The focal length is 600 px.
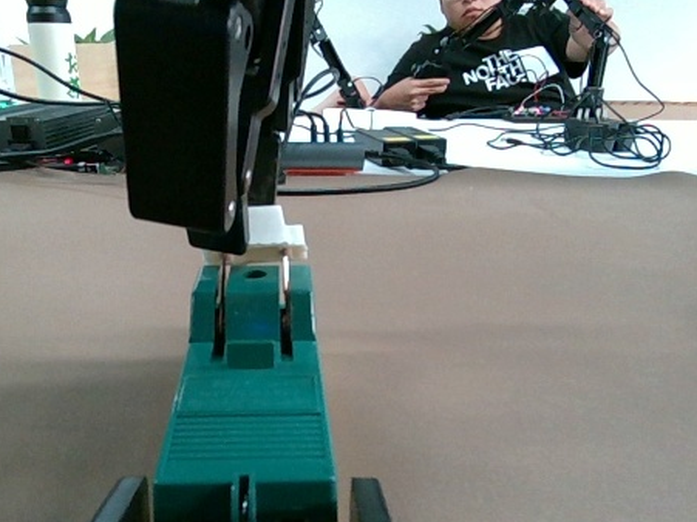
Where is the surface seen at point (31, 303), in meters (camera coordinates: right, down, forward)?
(-0.168, 0.022, 0.303)

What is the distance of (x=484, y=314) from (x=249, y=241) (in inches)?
5.86

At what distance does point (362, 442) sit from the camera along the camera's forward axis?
200mm

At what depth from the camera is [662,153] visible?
841 mm

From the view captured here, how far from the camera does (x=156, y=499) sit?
13.3 centimetres

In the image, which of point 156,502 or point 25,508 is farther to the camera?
point 25,508

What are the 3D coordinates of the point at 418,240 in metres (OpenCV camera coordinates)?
(0.048, -0.014, 0.434)

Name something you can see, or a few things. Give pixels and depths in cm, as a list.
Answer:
- load switch (246, 423): 15.5 cm

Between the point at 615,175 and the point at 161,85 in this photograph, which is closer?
the point at 161,85

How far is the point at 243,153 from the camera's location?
179mm

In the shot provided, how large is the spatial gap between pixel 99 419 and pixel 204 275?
6.5 cm

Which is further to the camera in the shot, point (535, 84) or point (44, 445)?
point (535, 84)

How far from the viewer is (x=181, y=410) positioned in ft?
0.520

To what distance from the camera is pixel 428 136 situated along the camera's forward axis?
79.9 centimetres

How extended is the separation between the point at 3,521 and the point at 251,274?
0.109 meters

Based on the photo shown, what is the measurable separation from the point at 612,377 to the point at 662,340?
0.051m

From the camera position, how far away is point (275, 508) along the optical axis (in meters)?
0.136

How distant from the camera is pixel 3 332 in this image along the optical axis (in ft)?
0.882
